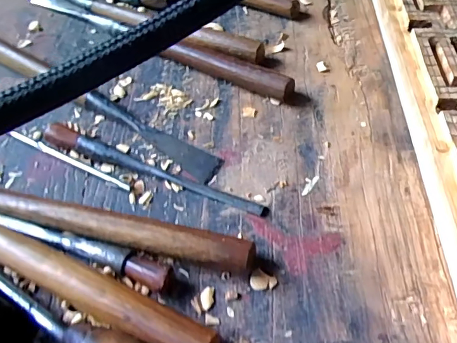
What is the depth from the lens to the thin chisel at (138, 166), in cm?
27.2
